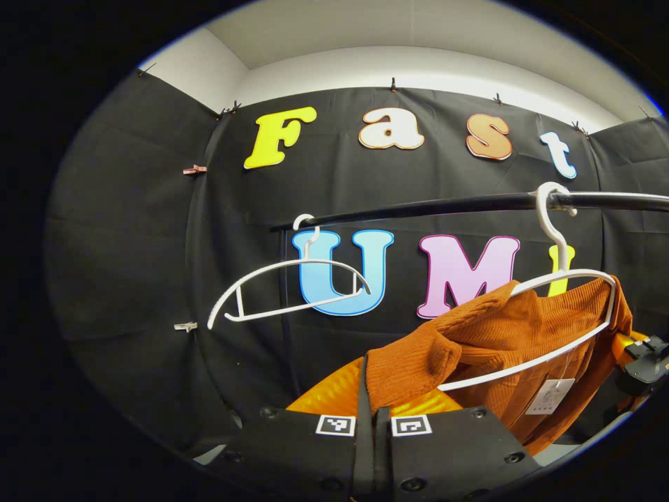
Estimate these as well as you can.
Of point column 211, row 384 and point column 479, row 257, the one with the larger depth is point column 211, row 384.
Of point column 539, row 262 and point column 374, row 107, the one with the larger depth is point column 374, row 107.
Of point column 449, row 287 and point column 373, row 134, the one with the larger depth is point column 373, row 134.
